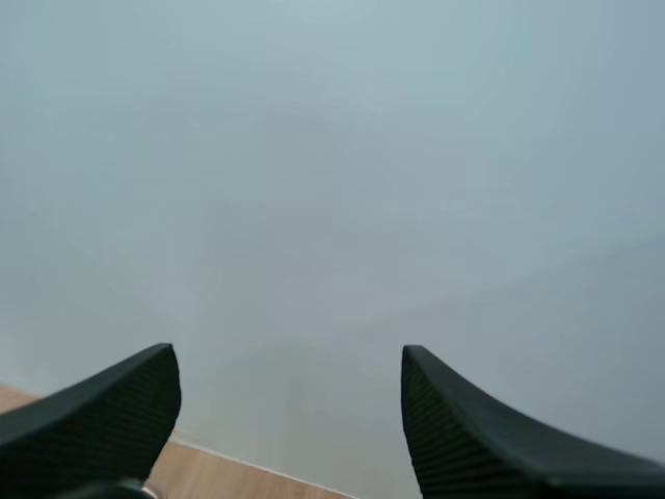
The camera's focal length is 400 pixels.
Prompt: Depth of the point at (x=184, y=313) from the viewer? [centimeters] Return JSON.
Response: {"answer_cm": 37.8}

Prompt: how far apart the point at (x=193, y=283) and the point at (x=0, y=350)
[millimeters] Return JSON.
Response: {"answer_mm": 356}

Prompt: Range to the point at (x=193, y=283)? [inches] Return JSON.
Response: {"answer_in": 13.9}

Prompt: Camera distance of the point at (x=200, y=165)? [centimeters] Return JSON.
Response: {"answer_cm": 28.8}

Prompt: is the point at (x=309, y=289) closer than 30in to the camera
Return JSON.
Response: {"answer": true}

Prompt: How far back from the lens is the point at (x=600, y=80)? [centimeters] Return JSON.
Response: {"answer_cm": 20.0}

